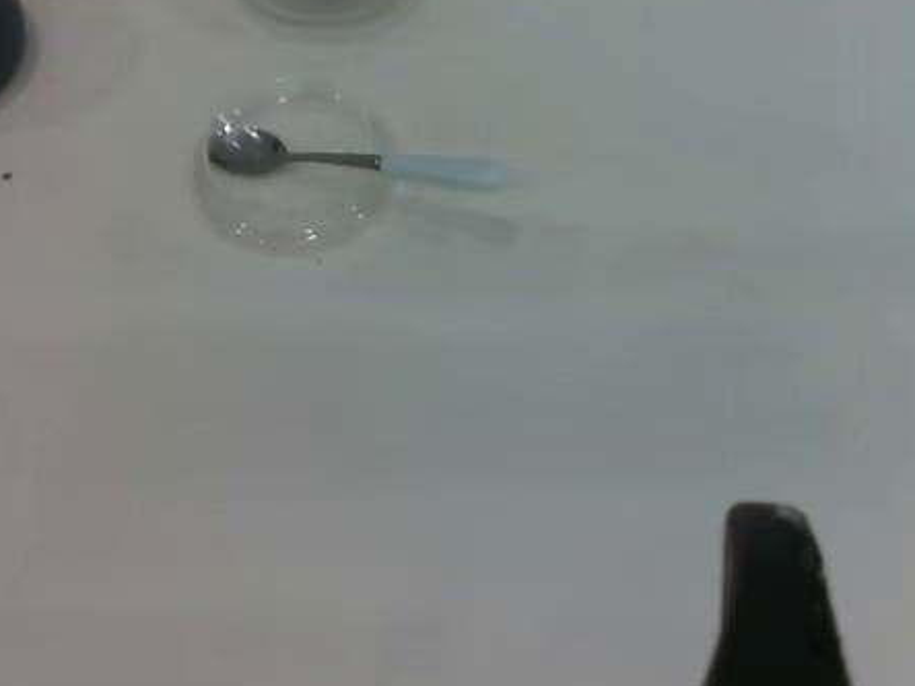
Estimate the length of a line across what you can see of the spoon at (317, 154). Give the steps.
True size ≈ 13.3 cm
Edge pixels: (208, 147), (506, 167)
Size in pixels = √((506 − 208)² + (167 − 147)²) = 299 px
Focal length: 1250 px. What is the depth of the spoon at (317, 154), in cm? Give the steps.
Depth = focal length × true size / size in pixels = 1250 × 13.3 / 299 = 55.6 cm
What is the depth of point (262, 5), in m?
0.618
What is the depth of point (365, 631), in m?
0.459
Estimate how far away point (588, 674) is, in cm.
45.3
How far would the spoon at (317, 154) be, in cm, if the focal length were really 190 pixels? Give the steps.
Depth = focal length × true size / size in pixels = 190 × 13.3 / 299 = 8.5 cm
